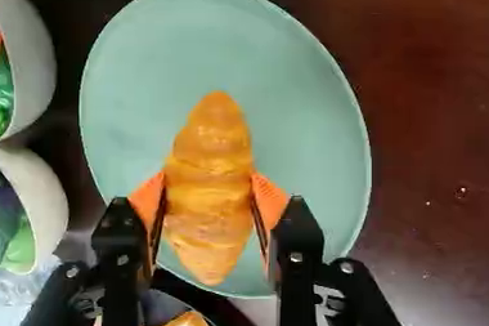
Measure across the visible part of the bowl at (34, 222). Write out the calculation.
Physical size ≈ 12.7 cm
Edge pixels: (18, 149), (44, 263)
Apparent size = √((44 − 18)² + (263 − 149)²) = 117 px
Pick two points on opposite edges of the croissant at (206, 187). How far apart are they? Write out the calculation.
Physical size ≈ 5.0 cm
Edge pixels: (166, 187), (249, 188)
Apparent size = √((249 − 166)² + (188 − 187)²) = 83 px
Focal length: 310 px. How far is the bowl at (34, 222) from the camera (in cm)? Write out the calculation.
Distance = focal length × physical size ÷ apparent size = 310 × 12.7 ÷ 117 = 33.6 cm
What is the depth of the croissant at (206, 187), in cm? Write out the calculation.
Distance = focal length × physical size ÷ apparent size = 310 × 5.0 ÷ 83 = 18.7 cm
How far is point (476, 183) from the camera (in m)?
0.172
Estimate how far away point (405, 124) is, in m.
0.180
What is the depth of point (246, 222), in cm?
17.9
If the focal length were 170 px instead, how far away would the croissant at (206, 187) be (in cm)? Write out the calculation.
Distance = focal length × physical size ÷ apparent size = 170 × 5.0 ÷ 83 = 10.2 cm
